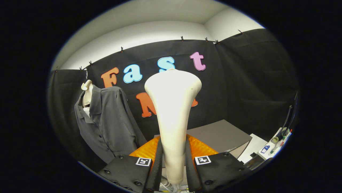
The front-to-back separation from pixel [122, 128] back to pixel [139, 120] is 0.634 meters.
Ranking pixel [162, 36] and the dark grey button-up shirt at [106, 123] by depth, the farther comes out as pixel [162, 36].
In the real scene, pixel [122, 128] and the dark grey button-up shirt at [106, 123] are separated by 0.087 meters, point to point.
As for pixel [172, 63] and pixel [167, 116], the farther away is pixel [172, 63].
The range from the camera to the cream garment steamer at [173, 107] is 0.111 meters.
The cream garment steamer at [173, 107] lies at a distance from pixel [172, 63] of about 1.003 meters.
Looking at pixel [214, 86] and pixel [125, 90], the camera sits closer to pixel [125, 90].
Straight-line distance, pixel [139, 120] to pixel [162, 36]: 1.448 meters.
